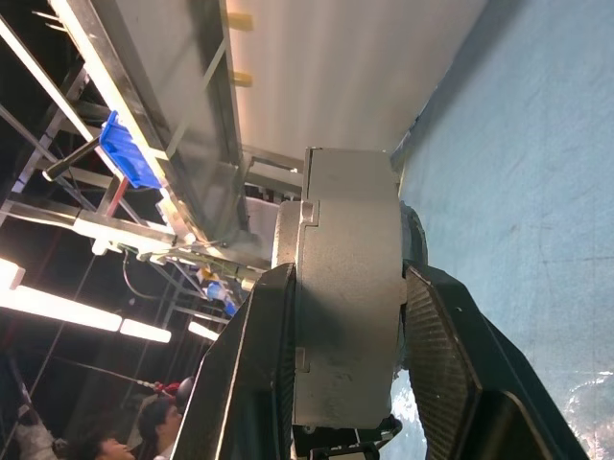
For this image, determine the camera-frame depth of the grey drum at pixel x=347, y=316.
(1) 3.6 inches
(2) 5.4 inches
1
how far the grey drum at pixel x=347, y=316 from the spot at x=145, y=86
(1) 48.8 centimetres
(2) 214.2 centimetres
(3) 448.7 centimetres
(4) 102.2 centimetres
1
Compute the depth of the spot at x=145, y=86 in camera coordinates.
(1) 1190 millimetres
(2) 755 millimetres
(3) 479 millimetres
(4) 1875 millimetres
3
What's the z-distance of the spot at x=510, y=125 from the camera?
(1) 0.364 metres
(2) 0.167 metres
1
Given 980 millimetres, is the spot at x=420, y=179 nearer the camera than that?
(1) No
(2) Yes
2
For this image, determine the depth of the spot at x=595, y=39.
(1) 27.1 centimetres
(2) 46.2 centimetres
1
